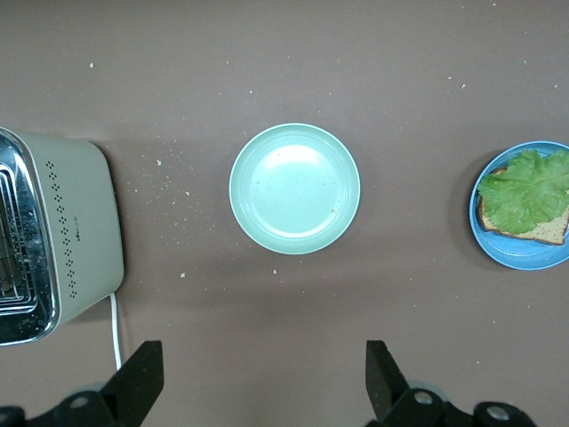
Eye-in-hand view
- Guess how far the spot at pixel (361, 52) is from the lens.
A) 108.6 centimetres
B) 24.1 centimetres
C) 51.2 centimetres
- C
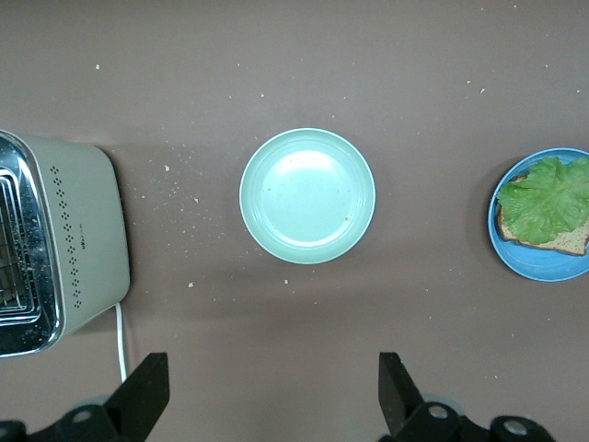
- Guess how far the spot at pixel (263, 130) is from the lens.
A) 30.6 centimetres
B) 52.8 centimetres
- B
